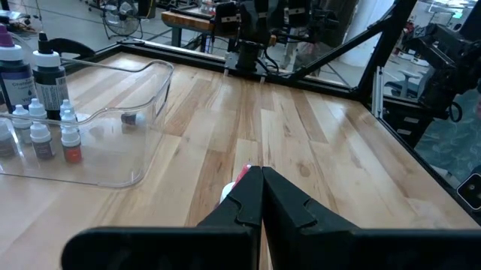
Find the left/right offset of the small bottle at (40, 136) relative to the tips of the gripper. I need it in inches.
9.1 left
Looking at the gripper, is the black cap at (46, 49) off to its left or its right?
left
Quick one: in the hand's frame, is the black cap at (46, 49) up or down from the tool line, and how far, in inches?
2.2 up
Is the small bottle at (40, 136) still farther away than 10 in along the line the tool tip is pointing?
No.
